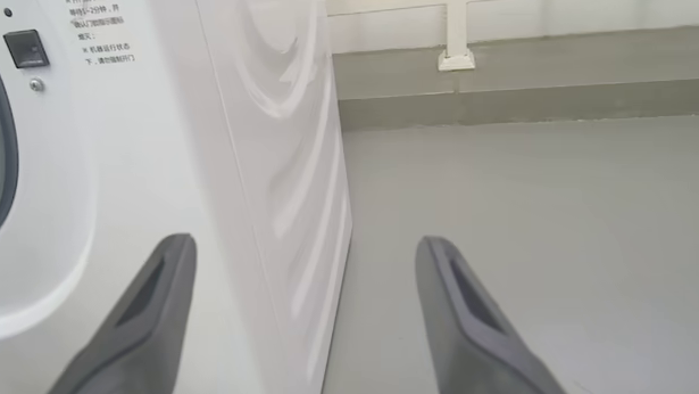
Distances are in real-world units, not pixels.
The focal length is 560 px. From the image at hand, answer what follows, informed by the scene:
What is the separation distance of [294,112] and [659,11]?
1.04 meters

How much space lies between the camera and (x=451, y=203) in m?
0.93

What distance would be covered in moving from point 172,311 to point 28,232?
37.4 centimetres

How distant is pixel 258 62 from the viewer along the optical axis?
0.43 metres

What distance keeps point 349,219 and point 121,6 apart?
62.2 cm

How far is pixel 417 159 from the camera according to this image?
1.05 meters

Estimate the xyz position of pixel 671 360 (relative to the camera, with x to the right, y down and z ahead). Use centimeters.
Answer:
(34.9, 17.8, 64.1)

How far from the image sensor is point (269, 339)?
1.461ft

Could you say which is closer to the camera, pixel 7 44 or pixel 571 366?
pixel 7 44

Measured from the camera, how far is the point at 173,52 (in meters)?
0.29

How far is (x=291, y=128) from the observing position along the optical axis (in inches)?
20.72

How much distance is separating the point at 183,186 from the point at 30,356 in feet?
0.84

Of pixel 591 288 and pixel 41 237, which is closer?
pixel 41 237

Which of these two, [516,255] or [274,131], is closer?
[274,131]

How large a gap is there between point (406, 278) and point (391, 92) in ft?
1.57

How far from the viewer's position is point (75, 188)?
358 mm

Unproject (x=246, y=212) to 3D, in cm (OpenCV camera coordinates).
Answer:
(-7.4, 1.1, 39.1)

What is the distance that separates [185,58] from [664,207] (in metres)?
0.78

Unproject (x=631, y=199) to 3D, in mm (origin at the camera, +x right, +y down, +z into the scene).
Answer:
(420, 5, 886)

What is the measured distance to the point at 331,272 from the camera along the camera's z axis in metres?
0.71

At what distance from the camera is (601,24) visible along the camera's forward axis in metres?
1.28

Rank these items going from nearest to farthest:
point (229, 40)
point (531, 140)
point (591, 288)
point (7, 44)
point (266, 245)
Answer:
1. point (7, 44)
2. point (229, 40)
3. point (266, 245)
4. point (591, 288)
5. point (531, 140)

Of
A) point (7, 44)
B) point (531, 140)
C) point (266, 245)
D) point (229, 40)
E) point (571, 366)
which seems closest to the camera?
point (7, 44)
